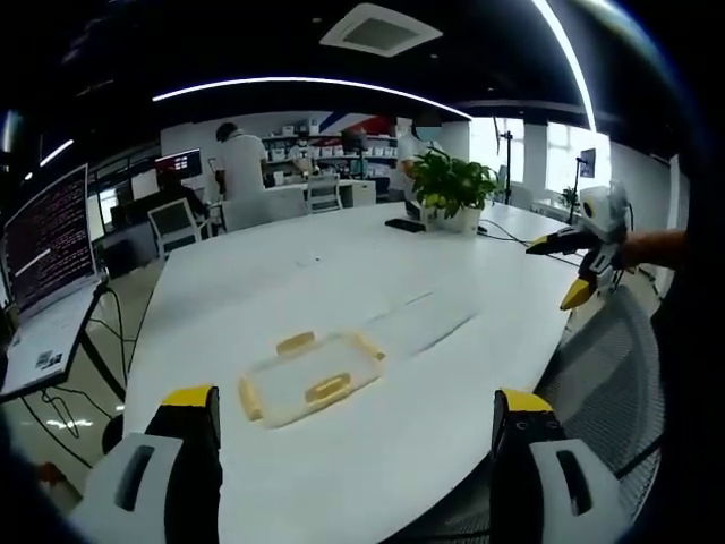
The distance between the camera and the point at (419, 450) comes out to 20 centimetres.
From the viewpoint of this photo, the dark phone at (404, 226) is 91 centimetres away.
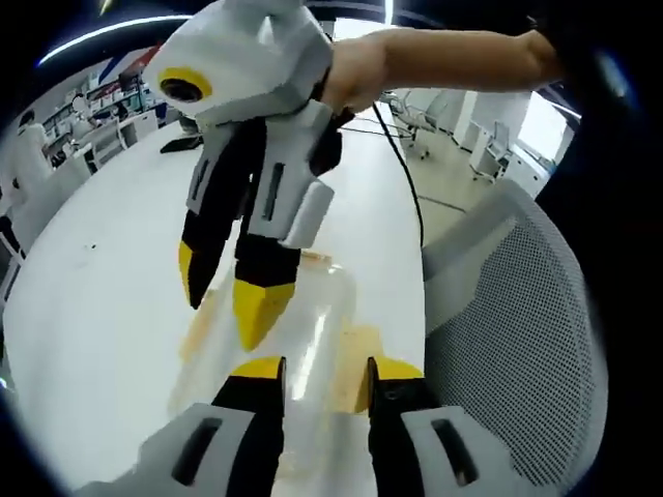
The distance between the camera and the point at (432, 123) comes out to 223 centimetres.
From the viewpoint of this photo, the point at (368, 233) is 32 centimetres away.
